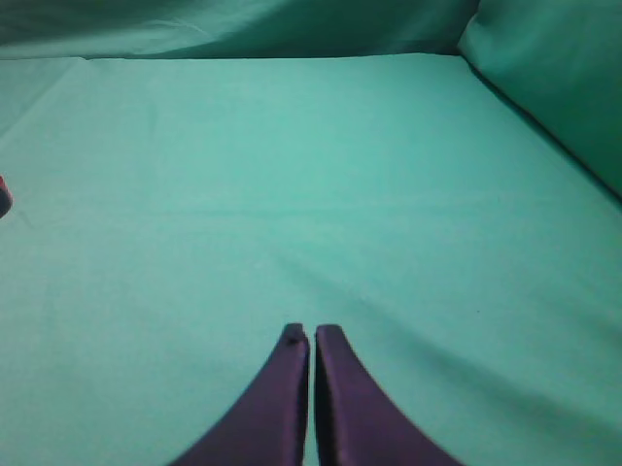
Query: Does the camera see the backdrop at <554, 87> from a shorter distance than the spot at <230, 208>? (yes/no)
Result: no
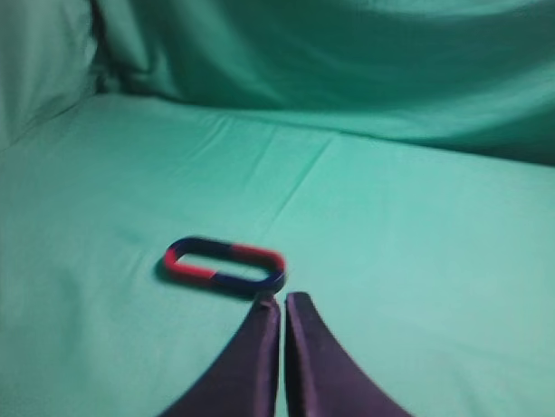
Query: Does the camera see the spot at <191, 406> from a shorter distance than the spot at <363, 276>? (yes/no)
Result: yes
